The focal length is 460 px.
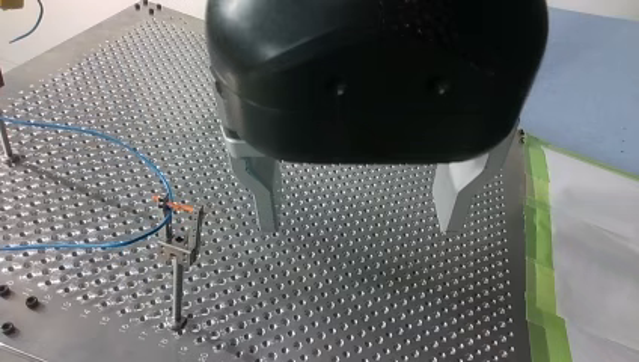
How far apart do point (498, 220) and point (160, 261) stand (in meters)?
0.481

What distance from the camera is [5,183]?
52.8 centimetres

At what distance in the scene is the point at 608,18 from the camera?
1193 mm

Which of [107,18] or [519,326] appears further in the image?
[107,18]

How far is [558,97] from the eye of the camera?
1.085 meters

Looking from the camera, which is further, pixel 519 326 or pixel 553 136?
pixel 553 136

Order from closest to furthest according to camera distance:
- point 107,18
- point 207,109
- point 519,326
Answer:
point 519,326 < point 207,109 < point 107,18

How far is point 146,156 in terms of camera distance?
24.19 inches

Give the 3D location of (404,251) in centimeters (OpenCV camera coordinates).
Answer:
(10.5, 7.3, 59.9)

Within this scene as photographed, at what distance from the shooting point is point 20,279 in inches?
17.64

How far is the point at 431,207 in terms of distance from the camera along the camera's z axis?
0.676m

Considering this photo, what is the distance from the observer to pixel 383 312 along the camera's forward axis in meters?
0.522

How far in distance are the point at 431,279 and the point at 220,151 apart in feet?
1.114

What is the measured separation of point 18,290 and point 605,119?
1156 millimetres

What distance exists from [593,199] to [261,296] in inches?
24.62

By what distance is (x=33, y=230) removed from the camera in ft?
1.618

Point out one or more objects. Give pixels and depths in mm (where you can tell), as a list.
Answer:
- cable [113,139]
- clip [187,236]
- post [177,290]: 415 mm

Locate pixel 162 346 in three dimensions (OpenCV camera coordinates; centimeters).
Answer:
(-15.4, 14.3, 43.5)
